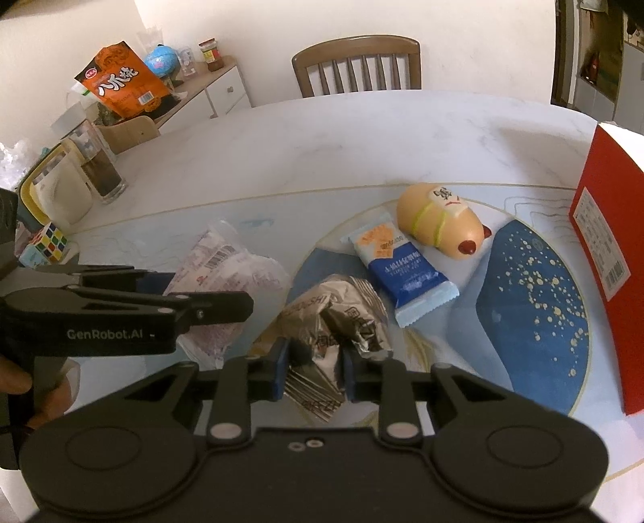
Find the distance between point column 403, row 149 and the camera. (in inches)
Estimated at 13.1 inches.
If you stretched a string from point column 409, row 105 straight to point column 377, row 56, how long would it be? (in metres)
Close to 0.682 metres.
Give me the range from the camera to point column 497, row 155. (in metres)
About 0.296 metres.
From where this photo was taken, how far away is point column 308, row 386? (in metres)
That's 0.126 metres.
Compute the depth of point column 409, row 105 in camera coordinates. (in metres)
Roughly 0.409 metres.
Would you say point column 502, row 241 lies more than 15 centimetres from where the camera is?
Yes.
